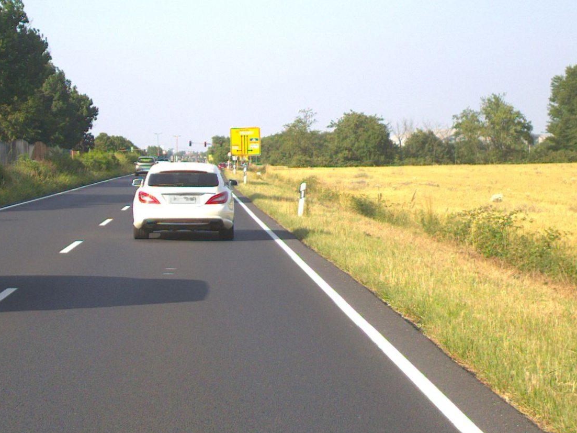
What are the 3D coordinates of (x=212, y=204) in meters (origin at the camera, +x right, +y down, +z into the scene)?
(-1.35, -0.20, 31.59)

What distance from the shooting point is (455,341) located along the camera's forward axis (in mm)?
14721

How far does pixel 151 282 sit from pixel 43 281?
1.36 meters

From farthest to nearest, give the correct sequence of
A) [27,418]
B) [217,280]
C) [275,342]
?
1. [217,280]
2. [275,342]
3. [27,418]

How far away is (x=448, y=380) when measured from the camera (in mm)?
12648

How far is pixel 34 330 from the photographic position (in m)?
15.8

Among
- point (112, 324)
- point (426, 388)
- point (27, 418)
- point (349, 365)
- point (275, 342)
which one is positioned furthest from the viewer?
point (112, 324)

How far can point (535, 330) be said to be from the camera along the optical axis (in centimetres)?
1610

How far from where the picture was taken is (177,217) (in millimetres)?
31491

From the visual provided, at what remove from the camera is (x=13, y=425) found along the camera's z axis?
1033 centimetres

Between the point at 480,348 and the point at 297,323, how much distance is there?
132 inches

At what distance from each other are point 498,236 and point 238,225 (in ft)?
39.2

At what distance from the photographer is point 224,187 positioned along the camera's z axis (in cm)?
3170

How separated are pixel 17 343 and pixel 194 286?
6700mm

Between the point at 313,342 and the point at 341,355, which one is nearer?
the point at 341,355

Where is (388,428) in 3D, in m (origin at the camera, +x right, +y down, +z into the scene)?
(0.57, 1.20, 10.28)

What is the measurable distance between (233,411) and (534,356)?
3.36 meters

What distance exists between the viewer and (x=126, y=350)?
47.3ft

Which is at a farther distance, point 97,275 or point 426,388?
point 97,275

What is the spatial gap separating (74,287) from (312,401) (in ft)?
32.7

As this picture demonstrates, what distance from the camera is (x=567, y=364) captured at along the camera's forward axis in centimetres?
1298

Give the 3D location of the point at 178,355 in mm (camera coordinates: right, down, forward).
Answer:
(-859, 1077, 13984)

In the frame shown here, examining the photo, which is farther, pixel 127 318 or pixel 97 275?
pixel 97 275
